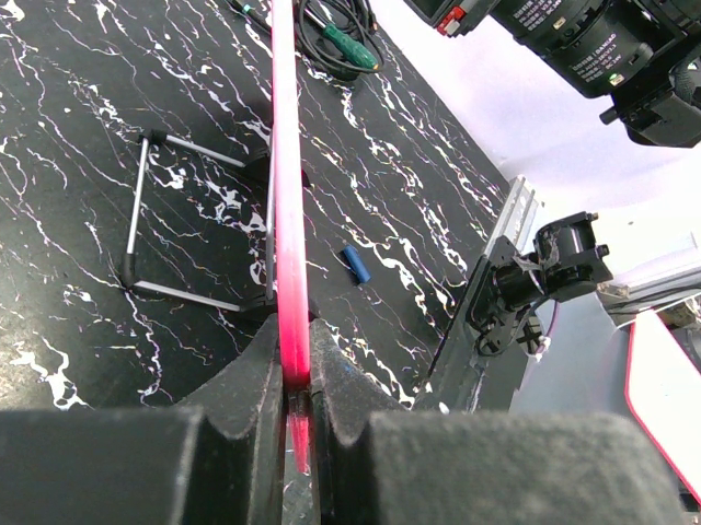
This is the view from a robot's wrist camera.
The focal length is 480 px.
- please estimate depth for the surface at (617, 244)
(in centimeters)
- Around 54.5 cm.
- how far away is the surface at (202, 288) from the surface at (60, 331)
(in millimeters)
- Around 113 mm.
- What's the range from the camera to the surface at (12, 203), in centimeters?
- Around 31.2 cm.
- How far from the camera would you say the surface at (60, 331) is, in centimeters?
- Around 30.2 cm.
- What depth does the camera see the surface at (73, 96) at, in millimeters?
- Around 375 mm.
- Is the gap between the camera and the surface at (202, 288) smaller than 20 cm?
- No.
